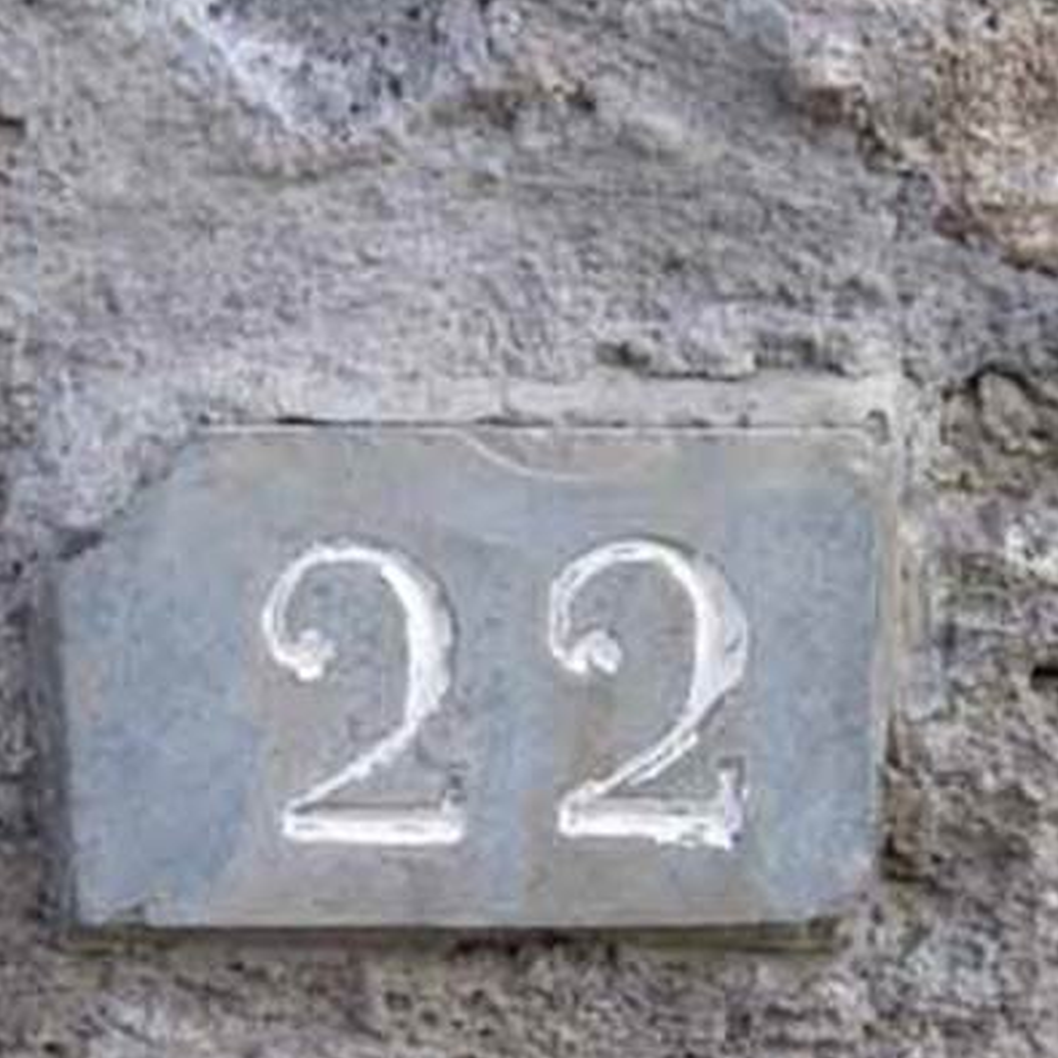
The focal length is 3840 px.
Give me the depth of the stone block at (482, 678). Answer: The stone block at (482, 678) is at a depth of 81.2cm.
what is distance between the white painted digit at (680, 742) and the number 22 at (573, 656) Answer: Going straight from the white painted digit at (680, 742) to the number 22 at (573, 656) covers 3.0cm.
What distance separates point (914, 500) from the stone block at (482, 678)? Answer: The distance separating point (914, 500) and the stone block at (482, 678) is roughly 10.7cm.
I want to know how far the number 22 is from the camera. Answer: The z-distance from the camera to the number 22 is 81.1cm.
How far into the scene is the white painted digit at (680, 742), counting from the camera? Answer: The camera depth at the white painted digit at (680, 742) is 81.9cm.
Could you work out the distance between point (790, 1032) and point (788, 825)? Answer: In the real scene, point (790, 1032) and point (788, 825) are separated by 5.7cm, point to point.
Check: point (546, 288) nearer than 100cm to camera? (yes/no) Answer: Yes
